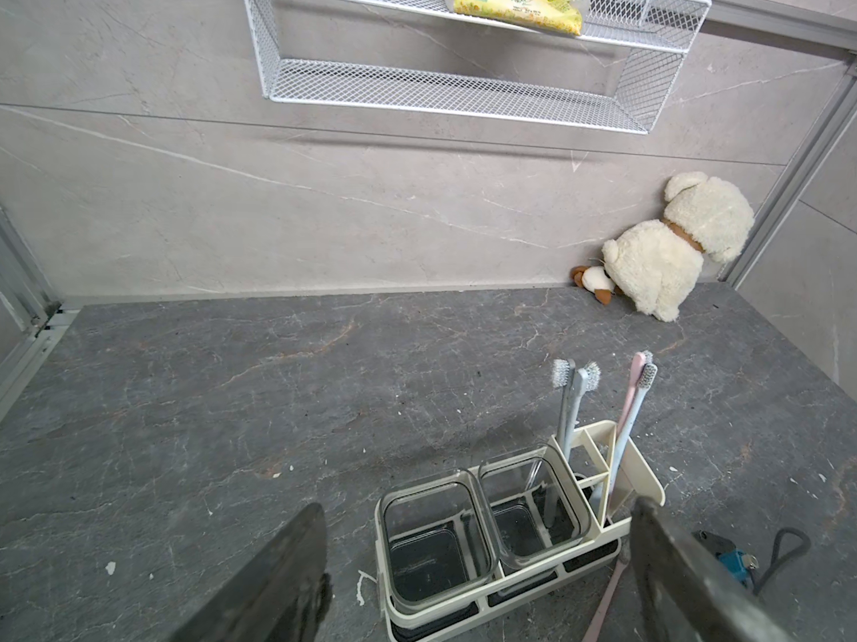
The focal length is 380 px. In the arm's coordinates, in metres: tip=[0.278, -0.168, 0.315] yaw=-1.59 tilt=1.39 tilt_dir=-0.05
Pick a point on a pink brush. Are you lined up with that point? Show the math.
Pink brush: at (642, 356)
Spot straight below the gripper: below the picture
Offset right in the picture ≈ 0.162 m
Offset up in the picture ≈ 0.199 m
Picture right, in the arm's axes = (cos(yaw), sin(yaw)) = (cos(-1.59), sin(-1.59)) = (-0.019, -1.000)
Picture up, in the arm's axes = (-sin(yaw), cos(yaw)) = (1.000, -0.019)
Move = offset right * picture right + offset up * picture up = 0.162 * (-0.019, -1.000) + 0.199 * (1.000, -0.019) = (0.196, -0.166) m
New position = tip + move = (0.278, -0.168) + (0.196, -0.166) = (0.474, -0.334) m
Distance to move = sqrt(0.196^2 + (-0.166)^2) = 0.257 m
Lined up (within 0.02 m)? 0.257 >= 0.02, so no
